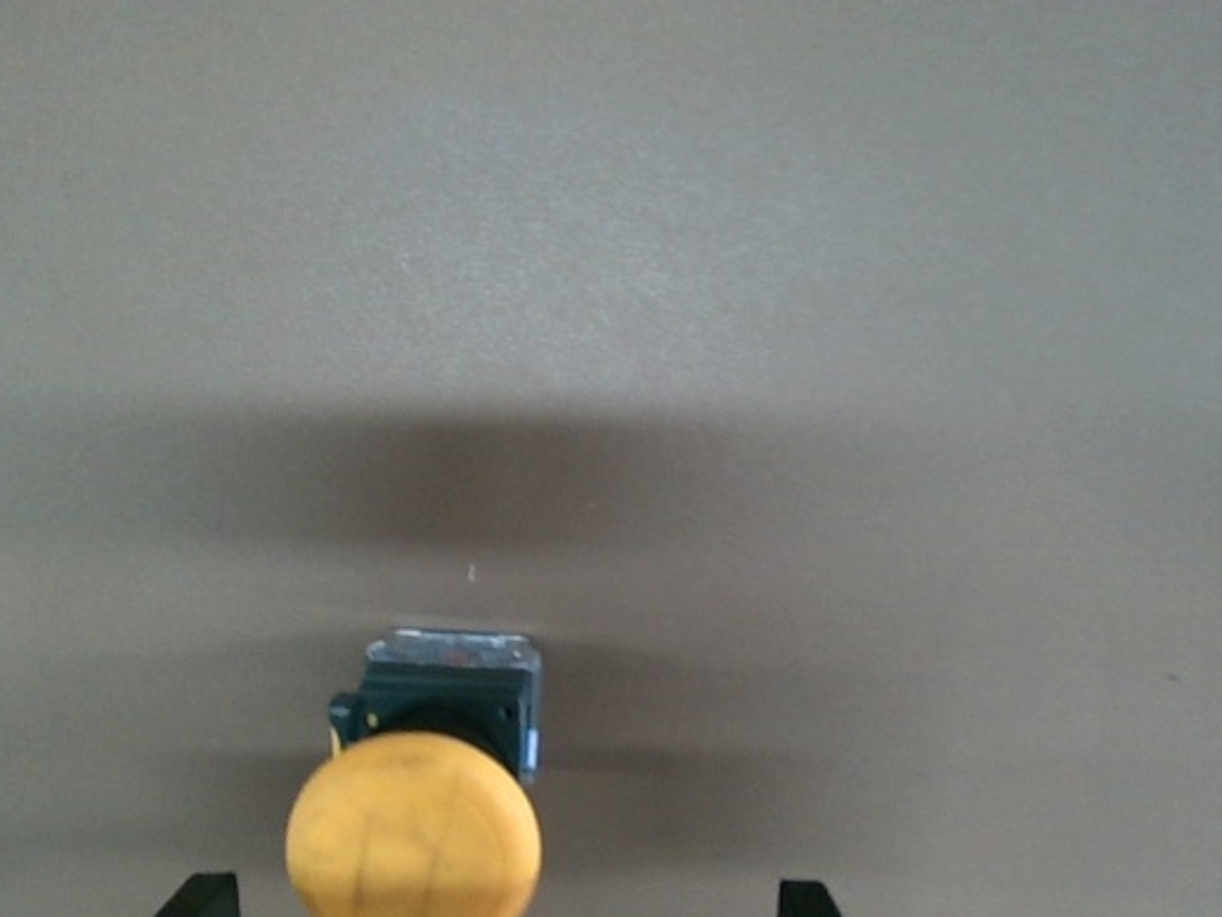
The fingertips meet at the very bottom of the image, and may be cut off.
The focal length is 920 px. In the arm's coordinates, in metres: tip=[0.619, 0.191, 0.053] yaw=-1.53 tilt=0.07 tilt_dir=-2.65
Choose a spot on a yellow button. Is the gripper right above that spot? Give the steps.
Yellow button: pixel (410, 847)
Going straight down, the gripper lands at: (523, 780)
Error right in the picture ~ -0.015 m
Error up in the picture ~ 0.024 m (as if seen from straight overhead; perspective puts the point's pixel below the landing spot)
Picture right, in the arm's axes = (cos(yaw), sin(yaw)) = (cos(-1.53), sin(-1.53)) = (0.041, -0.999)
Picture up, in the arm's axes = (-sin(yaw), cos(yaw)) = (0.999, 0.041)
Move = error right * picture right + error up * picture up = -0.015 * (0.041, -0.999) + 0.024 * (0.999, 0.041) = (0.023, 0.016) m
Goal = tip + move = (0.619, 0.191) + (0.023, 0.016) = (0.642, 0.207) m
Length of the move = sqrt(0.023**2 + 0.016**2) = 0.028 m
Lined up (within 0.02 m)? 0.028 >= 0.02, so no
